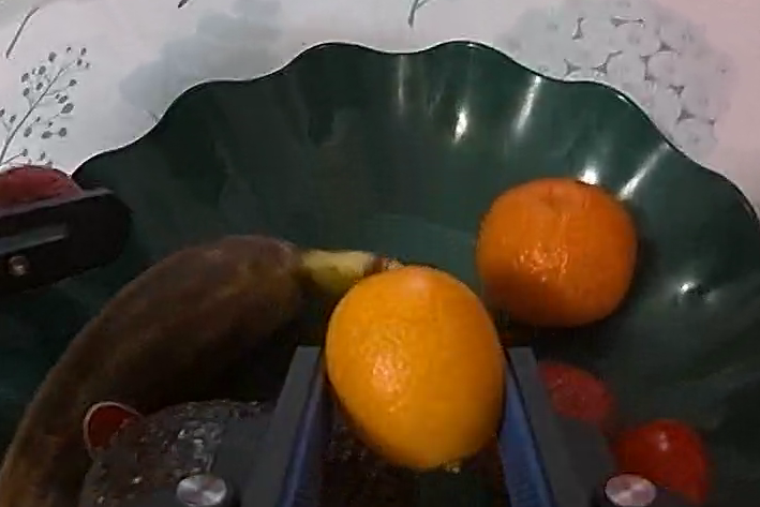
[INFO] the orange real width: 1.2 inches.
[INFO] front-most of the orange, the dark green wavy-rimmed plate: The orange.
[INFO] the dark green wavy-rimmed plate at x=720, y=316 → the orange at x=415, y=366 length: 3.6 inches.
